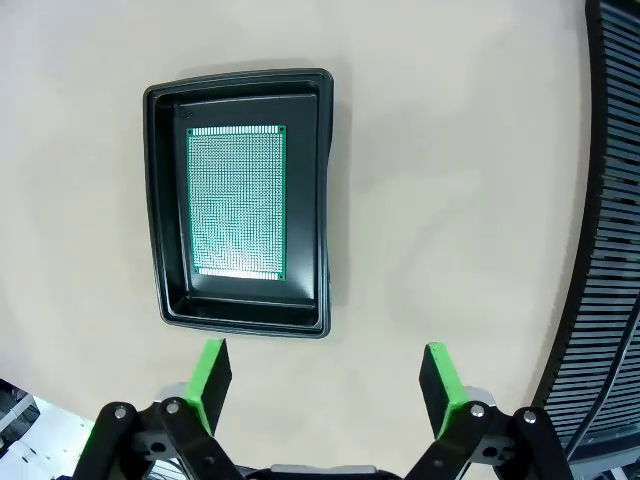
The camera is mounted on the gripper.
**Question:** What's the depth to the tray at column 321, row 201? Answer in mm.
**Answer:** 232 millimetres.

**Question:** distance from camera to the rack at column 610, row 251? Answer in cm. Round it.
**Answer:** 22 centimetres.

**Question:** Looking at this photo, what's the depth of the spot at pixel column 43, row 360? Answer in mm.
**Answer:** 370 millimetres.

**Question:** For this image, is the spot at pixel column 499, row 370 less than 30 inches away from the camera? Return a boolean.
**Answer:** True

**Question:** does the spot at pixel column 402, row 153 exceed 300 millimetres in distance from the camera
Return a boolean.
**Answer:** False

